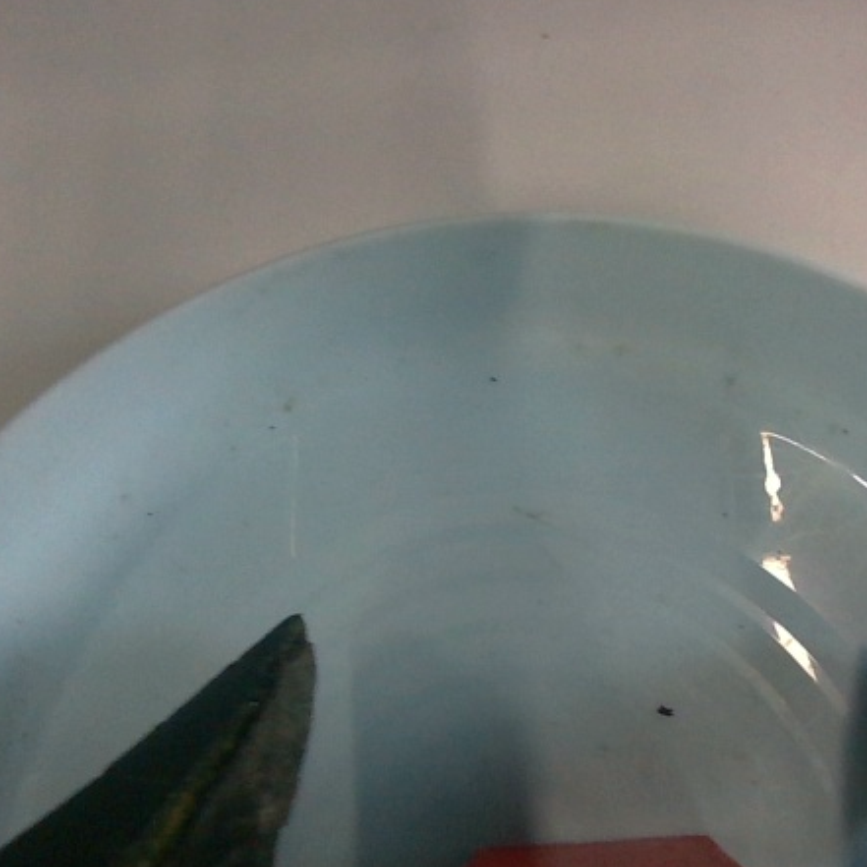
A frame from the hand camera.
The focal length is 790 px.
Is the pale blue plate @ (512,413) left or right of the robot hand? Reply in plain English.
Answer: The pale blue plate @ (512,413)? left.
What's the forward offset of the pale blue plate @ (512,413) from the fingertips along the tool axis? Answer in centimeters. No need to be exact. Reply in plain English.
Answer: About 3 cm along the axis.
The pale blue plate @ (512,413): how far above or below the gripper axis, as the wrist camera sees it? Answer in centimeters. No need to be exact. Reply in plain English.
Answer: Shift 2 cm up to line up.
